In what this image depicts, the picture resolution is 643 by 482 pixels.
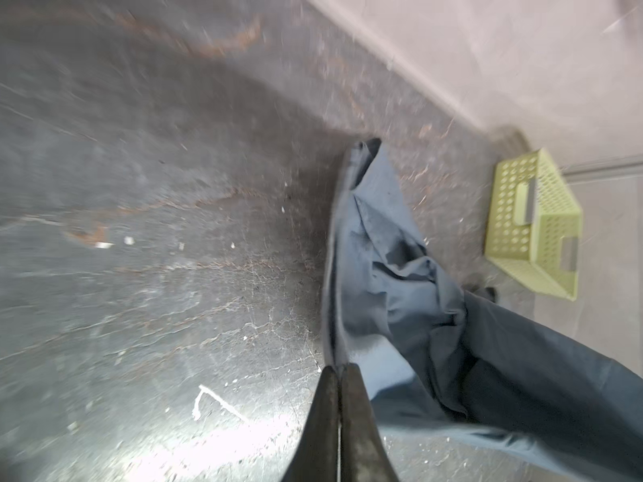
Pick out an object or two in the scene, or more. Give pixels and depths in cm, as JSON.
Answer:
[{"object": "blue-grey t-shirt", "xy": [414, 292], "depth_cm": 35.4}]

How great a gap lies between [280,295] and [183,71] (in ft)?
0.66

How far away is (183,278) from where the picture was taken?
0.749 ft

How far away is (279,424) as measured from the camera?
0.900 ft

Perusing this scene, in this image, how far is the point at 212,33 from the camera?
0.778 ft

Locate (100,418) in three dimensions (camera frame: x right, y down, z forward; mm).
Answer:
(-151, 114, 203)

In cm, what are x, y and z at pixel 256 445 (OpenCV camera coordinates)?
(-5.9, 17.6, 26.2)

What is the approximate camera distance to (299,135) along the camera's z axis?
284 millimetres

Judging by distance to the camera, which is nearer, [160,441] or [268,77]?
[160,441]

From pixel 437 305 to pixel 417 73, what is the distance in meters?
0.33

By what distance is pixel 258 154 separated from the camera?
26.0 centimetres

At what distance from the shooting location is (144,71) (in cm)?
21.2

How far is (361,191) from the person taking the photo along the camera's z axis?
1.026 ft

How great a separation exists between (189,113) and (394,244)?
0.846ft

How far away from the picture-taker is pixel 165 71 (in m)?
0.22

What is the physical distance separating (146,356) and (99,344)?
1.20 inches

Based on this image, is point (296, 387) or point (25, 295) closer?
point (25, 295)
